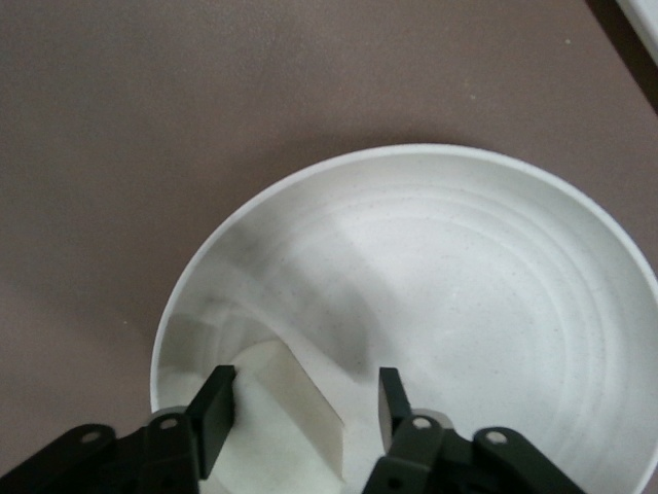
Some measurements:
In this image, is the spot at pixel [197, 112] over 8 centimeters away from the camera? yes
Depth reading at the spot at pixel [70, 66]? 14.9 centimeters
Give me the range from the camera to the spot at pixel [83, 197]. 16.0 centimeters
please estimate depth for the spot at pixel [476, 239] 15.5 centimeters
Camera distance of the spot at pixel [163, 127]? 15.4 centimeters
